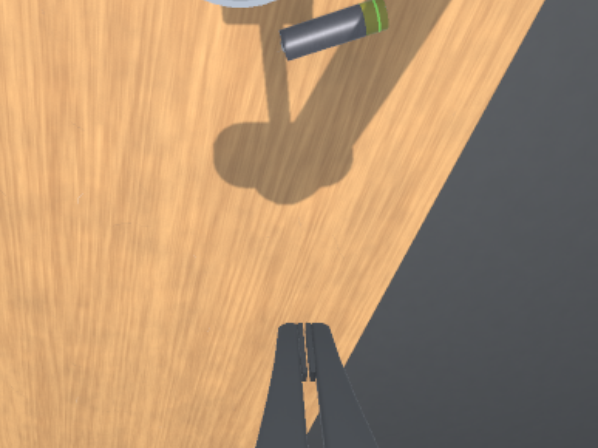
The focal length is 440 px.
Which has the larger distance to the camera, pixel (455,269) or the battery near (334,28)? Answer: Pixel (455,269).
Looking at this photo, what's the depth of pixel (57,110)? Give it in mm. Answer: 318 millimetres.
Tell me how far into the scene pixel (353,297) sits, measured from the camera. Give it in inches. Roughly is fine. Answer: 18 inches.
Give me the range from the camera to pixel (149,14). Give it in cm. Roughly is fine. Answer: 28 centimetres.
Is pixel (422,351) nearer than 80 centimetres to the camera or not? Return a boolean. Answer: False
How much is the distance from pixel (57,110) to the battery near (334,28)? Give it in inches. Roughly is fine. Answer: 8 inches.
